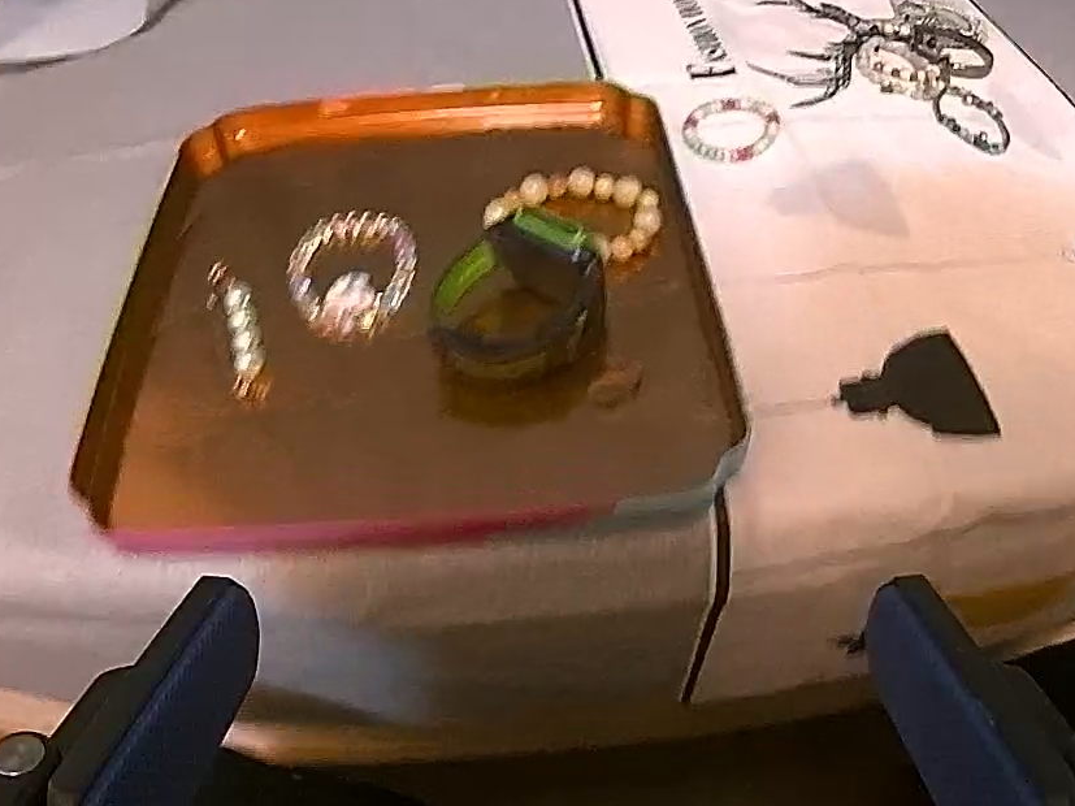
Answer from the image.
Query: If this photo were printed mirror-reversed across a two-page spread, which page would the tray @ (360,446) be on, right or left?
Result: right
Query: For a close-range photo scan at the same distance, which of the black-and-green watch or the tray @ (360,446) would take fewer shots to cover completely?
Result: the black-and-green watch
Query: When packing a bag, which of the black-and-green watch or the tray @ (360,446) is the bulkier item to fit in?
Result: the tray
